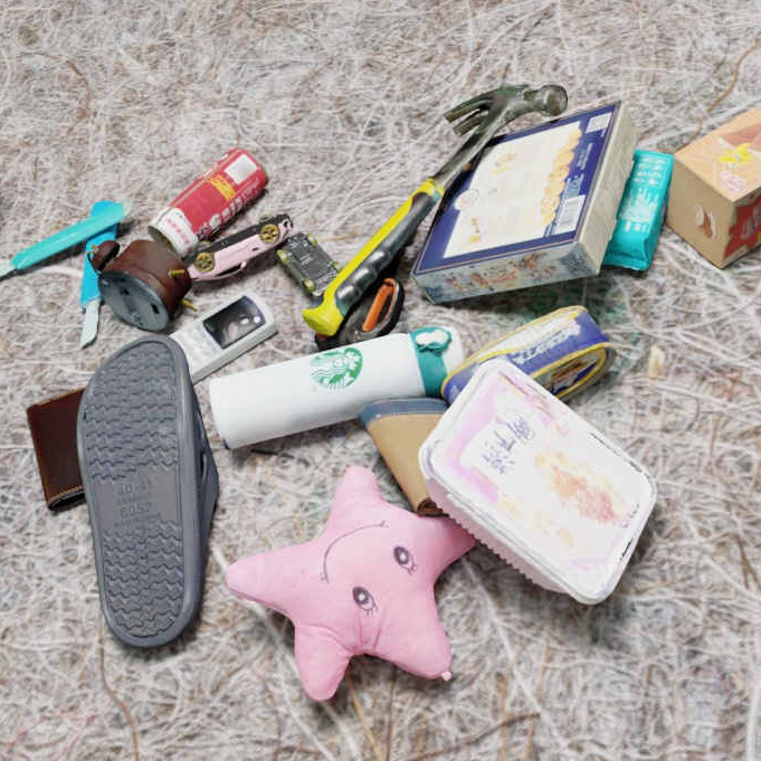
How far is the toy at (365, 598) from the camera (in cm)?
79.7
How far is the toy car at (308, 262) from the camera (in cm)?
101.5
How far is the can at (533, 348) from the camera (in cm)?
87.9
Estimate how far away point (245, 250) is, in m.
1.020
